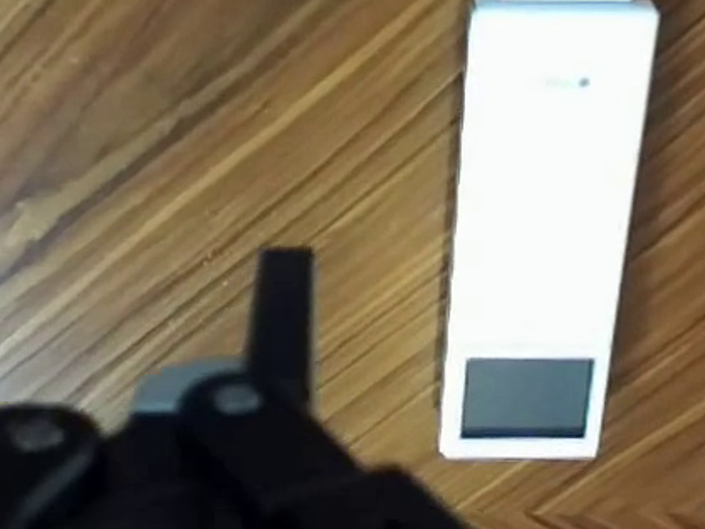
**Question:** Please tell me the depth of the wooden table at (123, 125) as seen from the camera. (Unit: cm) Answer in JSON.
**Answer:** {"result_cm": 30.9}

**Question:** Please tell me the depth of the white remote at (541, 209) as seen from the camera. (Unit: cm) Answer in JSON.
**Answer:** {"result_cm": 30.4}

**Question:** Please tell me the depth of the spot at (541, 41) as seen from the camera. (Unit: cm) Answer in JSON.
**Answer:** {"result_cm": 28.3}

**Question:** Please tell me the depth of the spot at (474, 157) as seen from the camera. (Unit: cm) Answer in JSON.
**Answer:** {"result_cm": 29.8}

